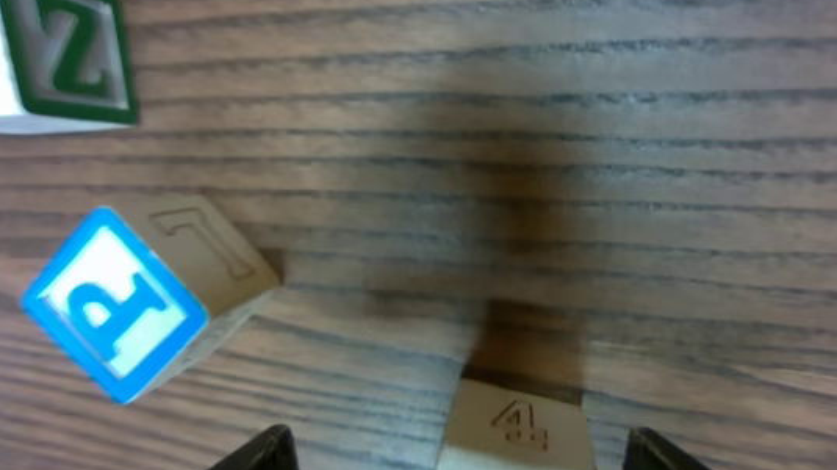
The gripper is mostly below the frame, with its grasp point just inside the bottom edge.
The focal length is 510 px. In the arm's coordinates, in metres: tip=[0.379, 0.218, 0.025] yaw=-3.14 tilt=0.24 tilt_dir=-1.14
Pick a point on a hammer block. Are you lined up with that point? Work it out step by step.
Hammer block: pixel (518, 458)
Spot straight below the gripper: (456, 455)
Error right in the picture ~ 0.012 m
Error up in the picture ~ 0.000 m
Picture right, in the arm's axes = (cos(yaw), sin(yaw)) = (cos(-3.14), sin(-3.14)) = (-1.000, -0.002)
Picture up, in the arm's axes = (-sin(yaw), cos(yaw)) = (0.002, -1.000)
Move = error right * picture right + error up * picture up = 0.012 * (-1.000, -0.002) + 0.000 * (0.002, -1.000) = (-0.012, 0.000) m
New position = tip + move = (0.379, 0.218) + (-0.012, 0.000) = (0.367, 0.218) m
Distance to move = sqrt((-0.012)**2 + 0.000**2) = 0.012 m
Lined up (within 0.02 m)? 0.012 < 0.02, so yes
